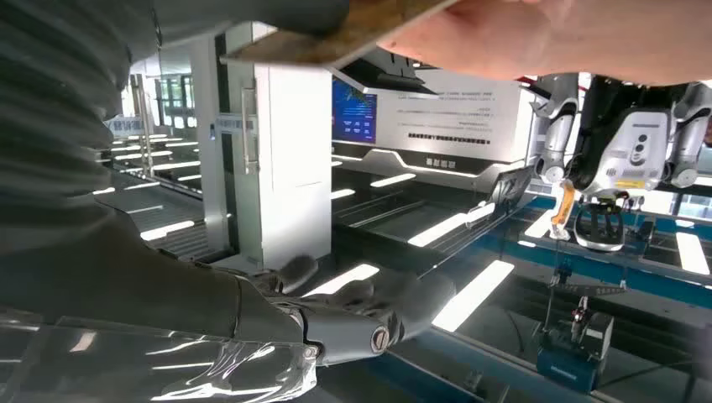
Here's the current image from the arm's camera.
[request] Please give distance of the point at 565,169 from the point at 574,200.
(a) 0.1 m
(b) 0.2 m
[reply] (b) 0.2 m
[request] Determine whether the point at 557,156 is positioned at a distance of less than 0.8 m from the camera.
(a) Yes
(b) No
[reply] (b) No
[request] At what distance from the camera does the point at 574,200 appear?
(a) 1.7 m
(b) 3.6 m
(c) 7.4 m
[reply] (a) 1.7 m
[request] Could you estimate how far the point at 550,164 is from the camera?
(a) 1.6 m
(b) 5.7 m
(c) 3.0 m
[reply] (a) 1.6 m
[request] At what distance from the camera does the point at 565,169 appear?
(a) 1.7 m
(b) 2.7 m
[reply] (a) 1.7 m
